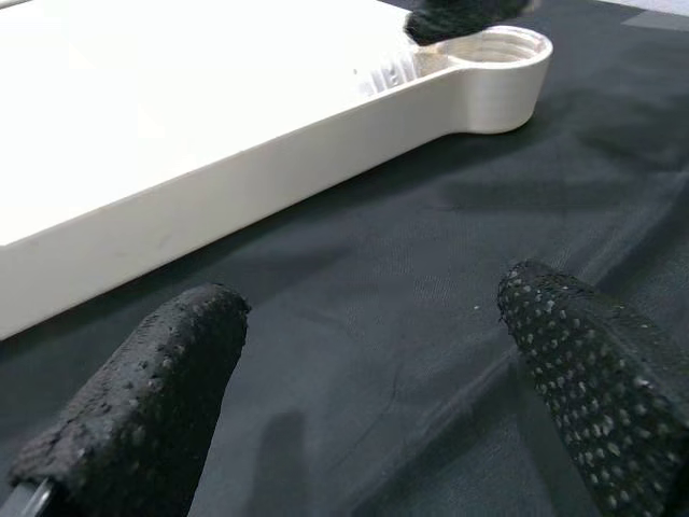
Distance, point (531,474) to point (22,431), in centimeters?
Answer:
15.9
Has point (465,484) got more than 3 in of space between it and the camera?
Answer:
Yes.
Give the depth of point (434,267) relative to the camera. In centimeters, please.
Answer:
18.0
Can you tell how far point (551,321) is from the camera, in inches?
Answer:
3.2
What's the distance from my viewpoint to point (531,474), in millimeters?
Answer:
121
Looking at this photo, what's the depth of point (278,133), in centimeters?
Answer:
18.3
